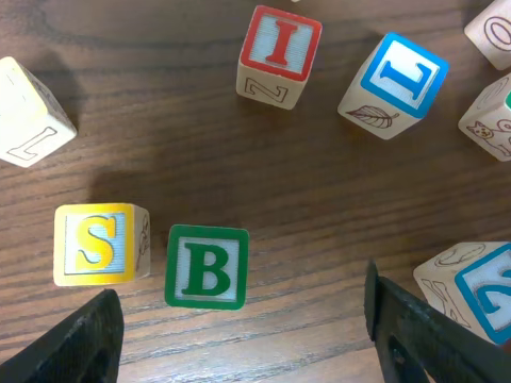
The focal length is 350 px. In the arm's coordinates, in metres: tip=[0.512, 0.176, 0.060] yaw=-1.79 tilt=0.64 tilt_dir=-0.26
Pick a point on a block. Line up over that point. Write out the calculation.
Block: pixel (390, 96)
Going straight down, the gripper lands at: (233, 303)
Error right in the picture ≈ 0.064 m
Error up in the picture ≈ 0.082 m
Picture right, in the arm's axes = (cos(yaw), sin(yaw)) = (cos(-1.79), sin(-1.79)) = (-0.217, -0.976)
Picture up, in the arm's axes = (-sin(yaw), cos(yaw)) = (0.976, -0.217)
Move = error right × picture right + error up × picture up = 0.064 × (-0.217, -0.976) + 0.082 × (0.976, -0.217) = (0.066, -0.080) m
Goal = tip + move = (0.512, 0.176) + (0.066, -0.080) = (0.578, 0.096) m
Length of the move = √(0.066² + (-0.080)²) = 0.104 m
Lined up to begin with (within 0.02 m)? 0.104 ≥ 0.02, so no
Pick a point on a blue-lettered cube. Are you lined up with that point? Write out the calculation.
Blue-lettered cube: pixel (479, 283)
Going straight down, the gripper lands at: (233, 303)
Error right in the picture ≈ 0.094 m
Error up in the picture ≈ 0.008 m
Picture right, in the arm's axes = (cos(yaw), sin(yaw)) = (cos(-1.79), sin(-1.79)) = (-0.217, -0.976)
Picture up, in the arm's axes = (-sin(yaw), cos(yaw)) = (0.976, -0.217)
Move = error right × picture right + error up × picture up = 0.094 × (-0.217, -0.976) + 0.008 × (0.976, -0.217) = (-0.013, -0.093) m
Goal = tip + move = (0.512, 0.176) + (-0.013, -0.093) = (0.499, 0.083) m
Length of the move = √((-0.013)² + (-0.093)²) = 0.094 m
Lined up (within 0.02 m)? 0.094 ≥ 0.02, so no
